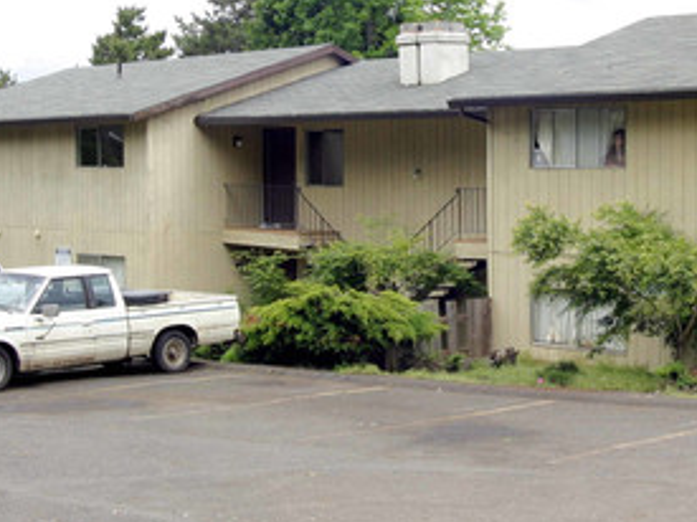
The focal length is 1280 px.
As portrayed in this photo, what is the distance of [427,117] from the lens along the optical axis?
2450 cm

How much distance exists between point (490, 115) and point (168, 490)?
12786mm

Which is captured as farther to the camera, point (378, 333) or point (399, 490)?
point (378, 333)

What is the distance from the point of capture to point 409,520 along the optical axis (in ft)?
32.8

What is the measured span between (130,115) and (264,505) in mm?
17520

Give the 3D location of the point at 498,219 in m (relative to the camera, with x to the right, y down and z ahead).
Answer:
(2.67, -0.75, 22.70)

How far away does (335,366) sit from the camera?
847 inches

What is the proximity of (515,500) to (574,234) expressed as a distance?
9340 millimetres

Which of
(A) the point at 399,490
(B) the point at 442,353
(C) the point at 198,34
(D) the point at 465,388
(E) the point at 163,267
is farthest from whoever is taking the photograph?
(C) the point at 198,34

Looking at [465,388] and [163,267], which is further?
[163,267]

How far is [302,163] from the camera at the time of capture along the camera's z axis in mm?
28919

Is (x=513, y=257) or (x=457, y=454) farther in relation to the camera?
(x=513, y=257)

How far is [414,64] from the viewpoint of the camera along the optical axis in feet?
88.1

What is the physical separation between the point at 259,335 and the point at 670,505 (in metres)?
11.9

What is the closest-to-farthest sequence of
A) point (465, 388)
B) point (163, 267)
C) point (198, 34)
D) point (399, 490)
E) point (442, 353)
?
point (399, 490) → point (465, 388) → point (442, 353) → point (163, 267) → point (198, 34)

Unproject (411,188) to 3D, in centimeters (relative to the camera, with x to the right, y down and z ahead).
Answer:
(132, -150, 2650)

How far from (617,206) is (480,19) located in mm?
28947

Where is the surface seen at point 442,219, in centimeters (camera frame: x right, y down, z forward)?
(190, -85, 2573)

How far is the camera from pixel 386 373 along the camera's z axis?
2073cm

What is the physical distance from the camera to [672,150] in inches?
799

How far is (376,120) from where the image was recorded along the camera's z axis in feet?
84.1

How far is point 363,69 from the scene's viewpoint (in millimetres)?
30617

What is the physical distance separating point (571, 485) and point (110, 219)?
19439 millimetres
